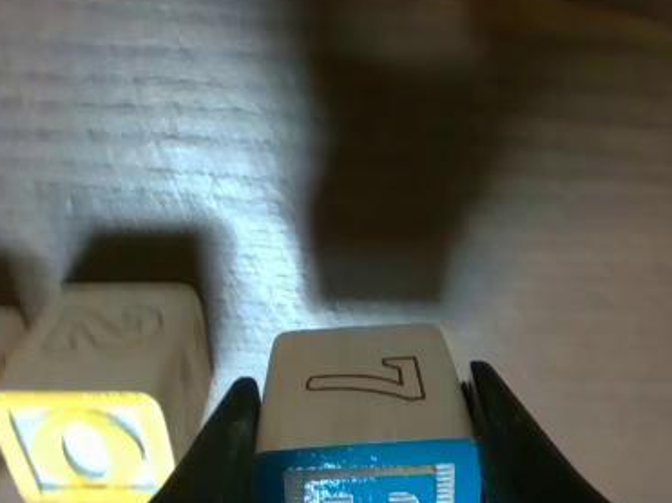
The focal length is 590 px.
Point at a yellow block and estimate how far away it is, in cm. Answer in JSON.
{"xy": [86, 446], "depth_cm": 10.4}
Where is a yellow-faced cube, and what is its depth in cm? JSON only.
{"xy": [96, 395], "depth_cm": 9.9}
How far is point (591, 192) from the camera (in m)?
0.112
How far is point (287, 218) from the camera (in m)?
0.114
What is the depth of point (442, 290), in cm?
12.3
